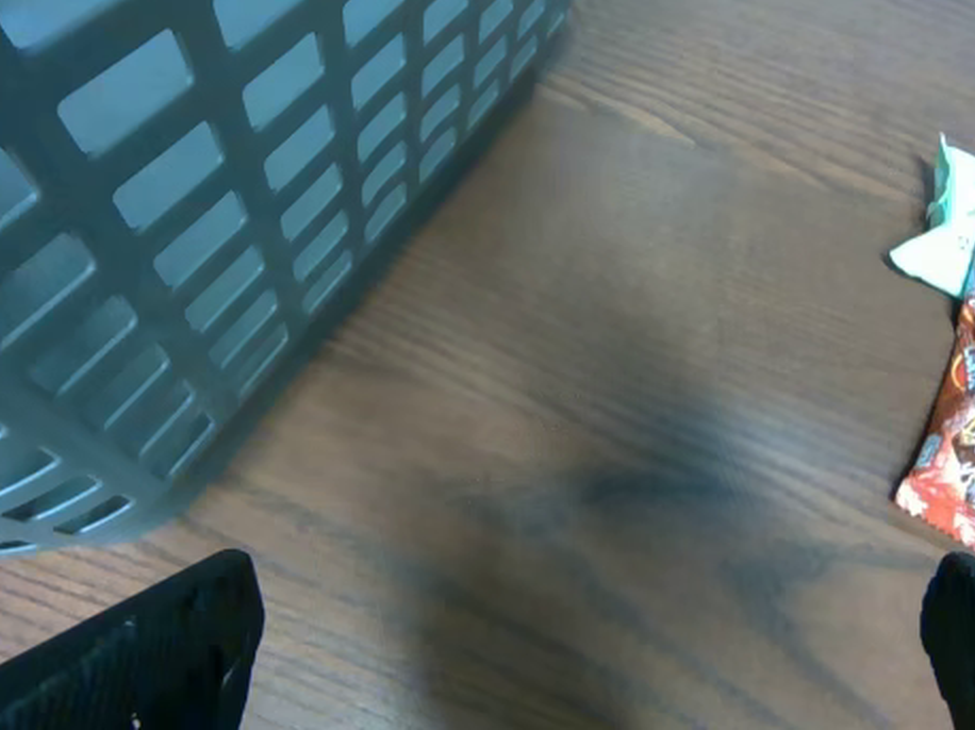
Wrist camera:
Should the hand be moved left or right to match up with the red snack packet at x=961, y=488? right
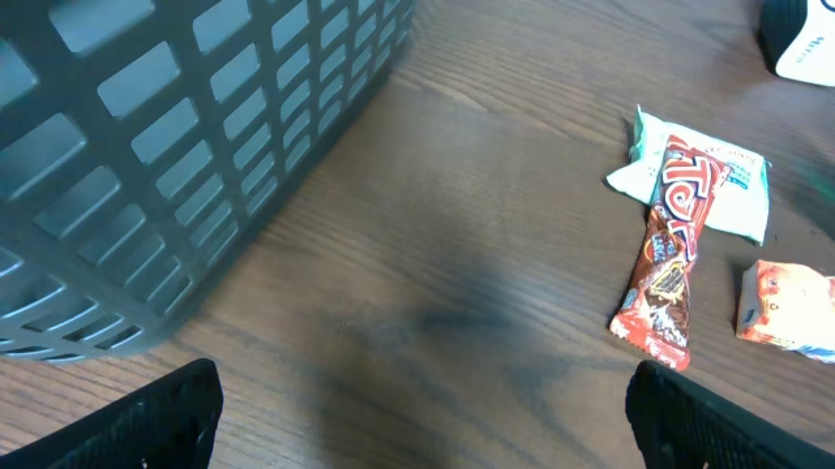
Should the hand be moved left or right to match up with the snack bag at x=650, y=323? right
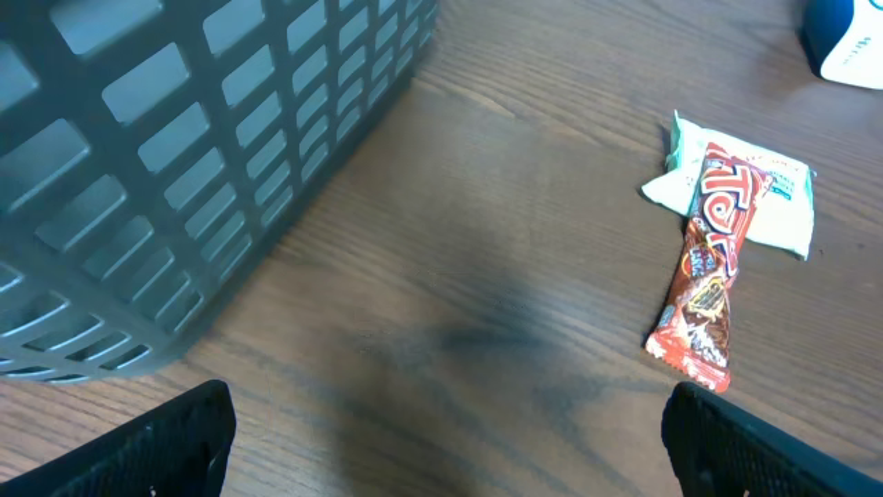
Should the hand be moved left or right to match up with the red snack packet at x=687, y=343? right
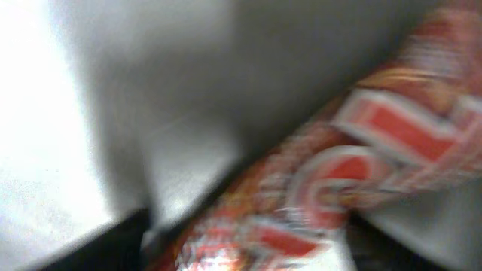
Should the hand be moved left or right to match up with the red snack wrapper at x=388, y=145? right
